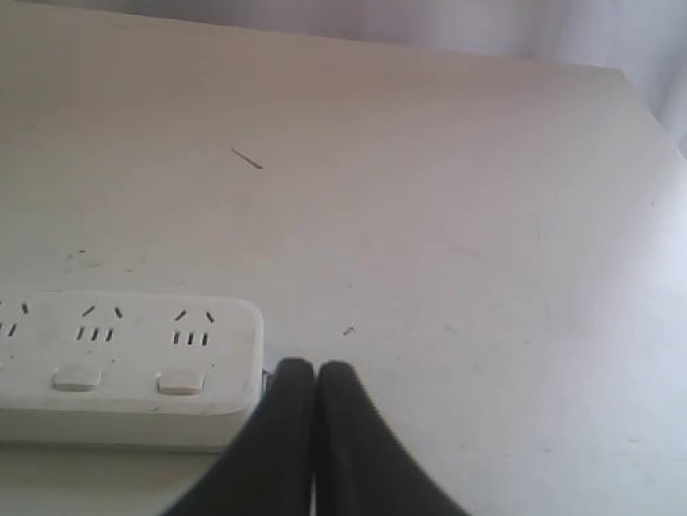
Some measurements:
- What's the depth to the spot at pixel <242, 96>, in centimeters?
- about 59.1 cm
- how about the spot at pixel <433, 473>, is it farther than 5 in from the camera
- yes
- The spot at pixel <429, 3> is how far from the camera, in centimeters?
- about 75.0 cm
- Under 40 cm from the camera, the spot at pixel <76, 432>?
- yes
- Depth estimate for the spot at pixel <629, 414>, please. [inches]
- about 13.4 in
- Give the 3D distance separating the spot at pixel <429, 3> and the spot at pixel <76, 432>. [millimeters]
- about 632 mm
